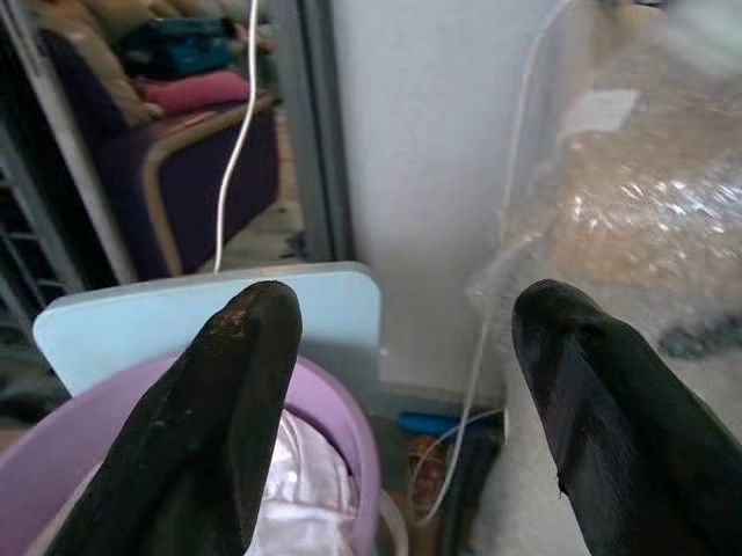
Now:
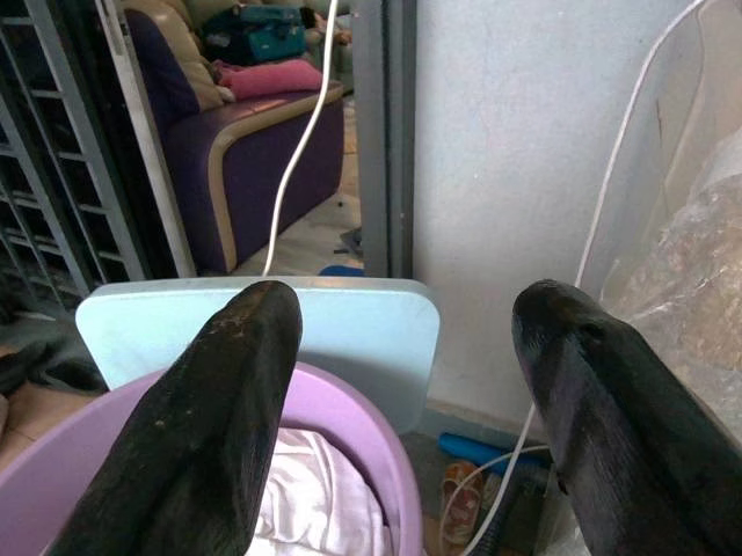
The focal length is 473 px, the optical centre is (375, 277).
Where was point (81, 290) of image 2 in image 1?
[22, 319]
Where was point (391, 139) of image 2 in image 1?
[321, 139]
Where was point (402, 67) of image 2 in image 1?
[325, 72]
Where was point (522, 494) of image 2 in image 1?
[479, 455]
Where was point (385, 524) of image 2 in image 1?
[350, 474]
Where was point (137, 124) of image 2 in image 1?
[65, 146]
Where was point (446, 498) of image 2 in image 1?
[412, 471]
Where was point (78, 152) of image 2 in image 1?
[2, 179]
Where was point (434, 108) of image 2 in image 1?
[358, 107]
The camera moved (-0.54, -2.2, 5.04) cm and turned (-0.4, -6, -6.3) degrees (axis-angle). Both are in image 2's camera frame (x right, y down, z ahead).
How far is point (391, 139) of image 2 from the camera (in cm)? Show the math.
In image 1: (321, 139)
Lens distortion: small
Without the rotation = (321, 139) rotated by (0.4, 6, 6.3) degrees = (386, 134)
Disparity in x = 386 - 391 = -5 px, too small to triangulate
Depth: about 69.5 cm
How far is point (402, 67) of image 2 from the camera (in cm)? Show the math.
In image 1: (325, 72)
Lens distortion: small
Without the rotation = (325, 72) rotated by (0.4, 6, 6.3) degrees = (397, 67)
Disparity in x = 397 - 402 = -5 px, too small to triangulate
Depth: about 64.1 cm
